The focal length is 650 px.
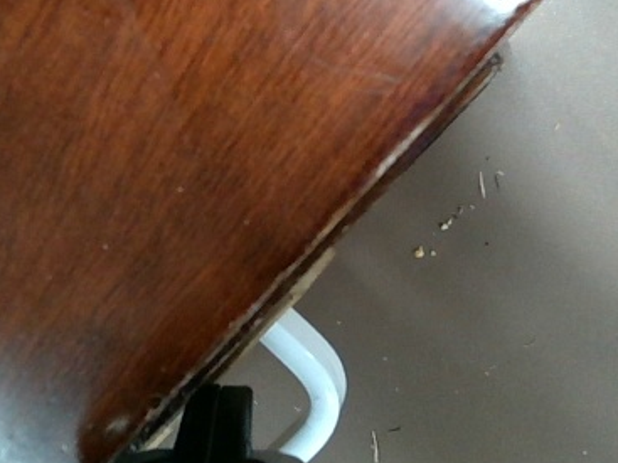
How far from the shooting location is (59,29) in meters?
0.100

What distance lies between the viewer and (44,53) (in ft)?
0.334

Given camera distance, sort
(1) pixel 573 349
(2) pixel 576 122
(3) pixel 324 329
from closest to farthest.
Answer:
1. (2) pixel 576 122
2. (1) pixel 573 349
3. (3) pixel 324 329

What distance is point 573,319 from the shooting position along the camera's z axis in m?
0.302

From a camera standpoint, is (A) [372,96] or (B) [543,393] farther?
(B) [543,393]

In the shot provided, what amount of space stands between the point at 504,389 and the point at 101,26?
27.3cm

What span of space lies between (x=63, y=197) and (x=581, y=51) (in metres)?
0.238

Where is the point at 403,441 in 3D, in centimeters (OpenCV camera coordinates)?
(4.6, 10.4, 33.6)

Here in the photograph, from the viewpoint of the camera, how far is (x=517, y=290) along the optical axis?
30.5cm

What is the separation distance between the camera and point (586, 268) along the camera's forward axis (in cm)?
29.5

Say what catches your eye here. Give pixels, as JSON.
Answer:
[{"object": "white bar handle", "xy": [309, 379]}]

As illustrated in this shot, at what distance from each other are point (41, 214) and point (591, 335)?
0.262 m

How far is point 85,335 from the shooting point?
0.370 ft

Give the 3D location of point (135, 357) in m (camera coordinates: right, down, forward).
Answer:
(-0.030, 0.021, 0.111)

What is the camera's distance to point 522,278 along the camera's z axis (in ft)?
0.995

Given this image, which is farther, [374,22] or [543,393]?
[543,393]

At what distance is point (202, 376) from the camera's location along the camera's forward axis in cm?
12.0

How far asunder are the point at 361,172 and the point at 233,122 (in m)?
0.021
